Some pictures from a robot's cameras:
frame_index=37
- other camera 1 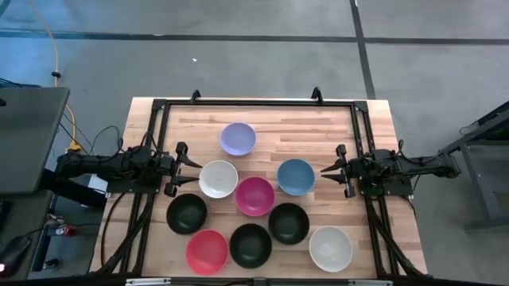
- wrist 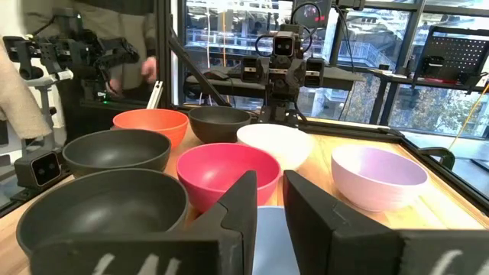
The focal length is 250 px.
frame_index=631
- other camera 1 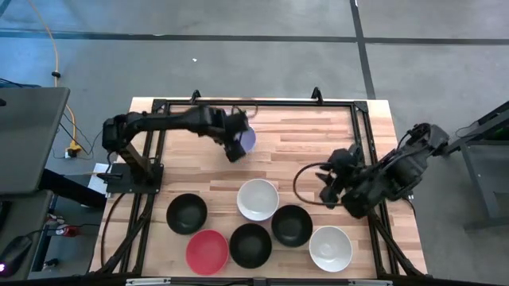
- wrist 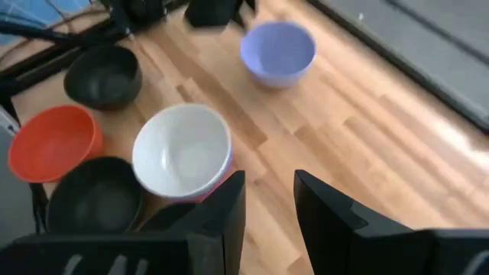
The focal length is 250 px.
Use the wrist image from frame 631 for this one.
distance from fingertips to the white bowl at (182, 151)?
Around 373 mm.
